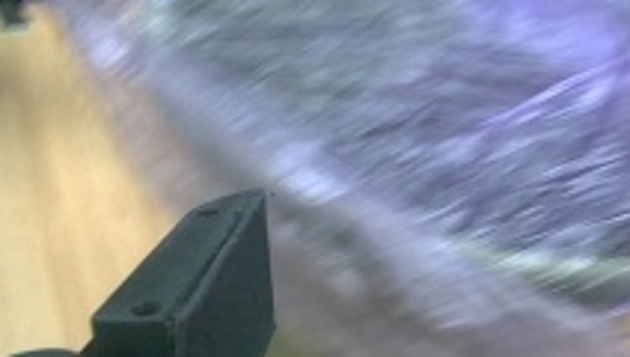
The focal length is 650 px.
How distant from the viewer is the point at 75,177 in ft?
1.416

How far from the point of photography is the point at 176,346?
68mm

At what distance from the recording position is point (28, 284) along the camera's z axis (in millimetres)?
366

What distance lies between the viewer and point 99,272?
37.7 centimetres

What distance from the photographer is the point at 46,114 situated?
47.5 centimetres

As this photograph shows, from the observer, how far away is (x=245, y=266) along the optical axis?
89 mm

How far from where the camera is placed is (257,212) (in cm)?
9.5

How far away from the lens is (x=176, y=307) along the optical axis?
0.070m
